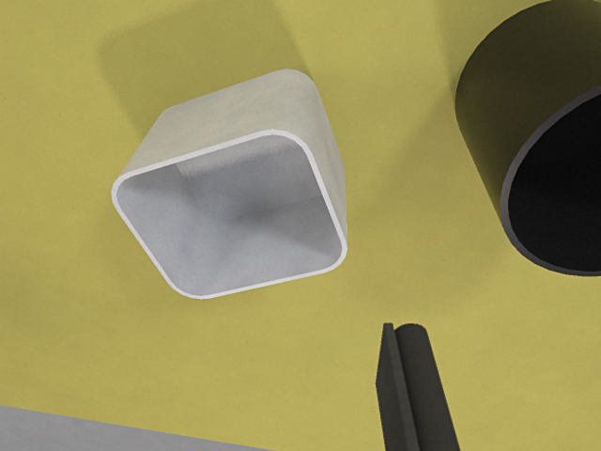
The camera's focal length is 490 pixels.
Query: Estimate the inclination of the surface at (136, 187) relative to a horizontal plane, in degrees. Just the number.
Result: 90
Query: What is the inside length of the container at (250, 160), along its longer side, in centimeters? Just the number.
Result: 9.3
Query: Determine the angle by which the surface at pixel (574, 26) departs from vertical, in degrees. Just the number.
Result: 0
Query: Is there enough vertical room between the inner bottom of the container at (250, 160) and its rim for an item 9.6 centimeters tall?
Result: nope
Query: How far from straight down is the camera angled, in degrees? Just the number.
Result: 37
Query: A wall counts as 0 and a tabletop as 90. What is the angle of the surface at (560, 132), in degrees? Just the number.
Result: 90
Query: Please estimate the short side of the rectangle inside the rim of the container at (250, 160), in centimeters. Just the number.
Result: 7.8
